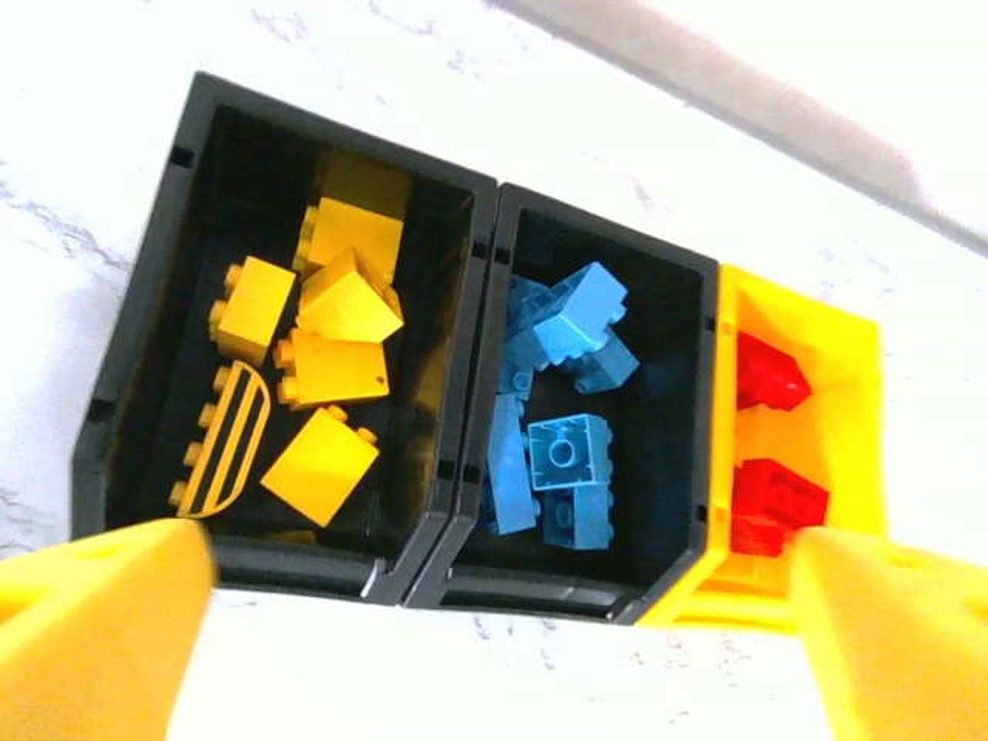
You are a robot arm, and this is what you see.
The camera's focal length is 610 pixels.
The forward distance from the fingertips along the gripper's pointing direction to the yellow bin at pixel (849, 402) is 222 mm.
To reach the yellow bin, the hand has to go right.
